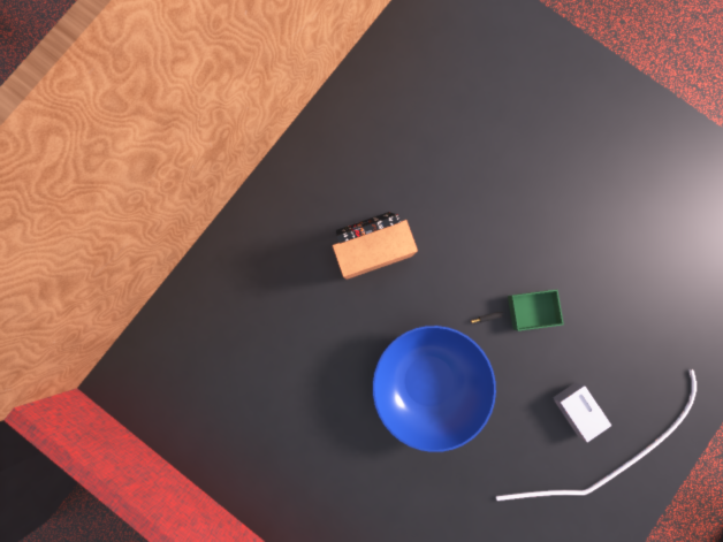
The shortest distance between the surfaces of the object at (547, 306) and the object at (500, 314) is 0.014 m.
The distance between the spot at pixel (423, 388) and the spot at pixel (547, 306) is 0.245 m.
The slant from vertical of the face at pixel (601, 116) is 90 deg.
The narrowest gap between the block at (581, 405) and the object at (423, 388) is 0.113 m.
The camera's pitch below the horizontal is 86 deg.
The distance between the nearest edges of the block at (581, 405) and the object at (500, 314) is 0.153 m.
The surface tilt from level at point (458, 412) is 41 deg.
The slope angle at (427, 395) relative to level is 0 deg.
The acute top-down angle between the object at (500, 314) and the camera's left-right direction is 14 deg.
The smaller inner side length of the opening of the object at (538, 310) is 0.053 m.
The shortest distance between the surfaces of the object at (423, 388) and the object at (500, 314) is 0.044 m.
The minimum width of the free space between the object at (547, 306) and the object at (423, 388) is 0.076 m.
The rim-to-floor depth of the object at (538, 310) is 0.019 m.
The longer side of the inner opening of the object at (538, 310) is 0.070 m.
